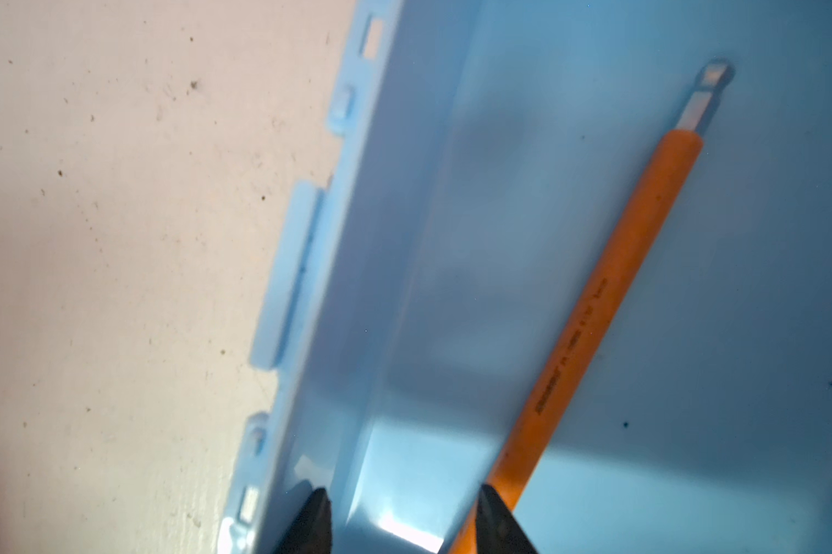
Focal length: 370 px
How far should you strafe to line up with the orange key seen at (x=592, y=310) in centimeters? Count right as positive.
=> +6.3
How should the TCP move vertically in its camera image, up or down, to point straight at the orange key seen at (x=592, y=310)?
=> up
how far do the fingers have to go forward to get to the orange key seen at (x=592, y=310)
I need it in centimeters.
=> 3.9
